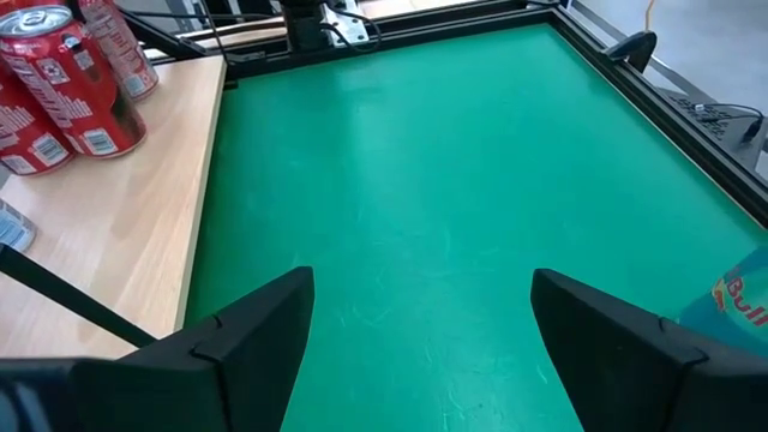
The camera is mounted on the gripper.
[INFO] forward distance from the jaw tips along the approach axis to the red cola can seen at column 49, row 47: 0.232m
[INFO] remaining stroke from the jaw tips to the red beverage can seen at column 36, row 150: 0.254m
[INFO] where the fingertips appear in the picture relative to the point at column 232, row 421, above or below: above
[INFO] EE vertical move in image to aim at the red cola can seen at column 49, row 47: up
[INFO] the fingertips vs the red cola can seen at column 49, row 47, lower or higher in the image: lower
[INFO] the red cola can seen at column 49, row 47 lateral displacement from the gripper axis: left by 0.276m
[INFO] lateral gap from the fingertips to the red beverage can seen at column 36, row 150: left by 0.333m
